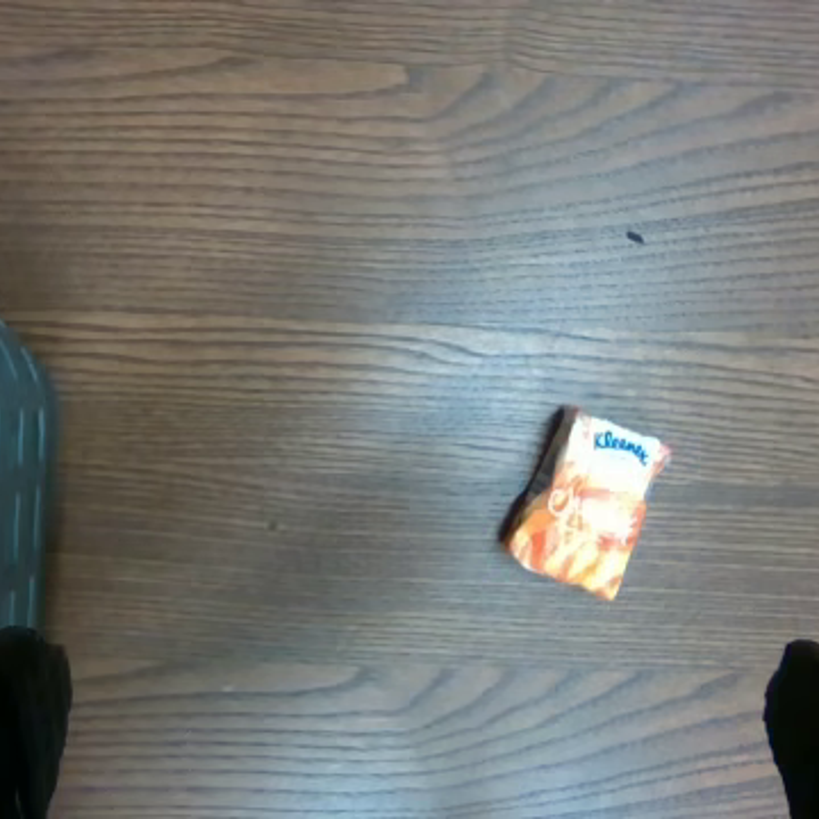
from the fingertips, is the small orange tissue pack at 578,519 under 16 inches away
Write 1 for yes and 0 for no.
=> 1
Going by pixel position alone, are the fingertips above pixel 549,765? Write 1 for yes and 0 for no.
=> 1
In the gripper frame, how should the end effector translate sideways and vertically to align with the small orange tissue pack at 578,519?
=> right by 2.9 inches; down by 4.4 inches
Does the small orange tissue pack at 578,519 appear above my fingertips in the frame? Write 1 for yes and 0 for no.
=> 1
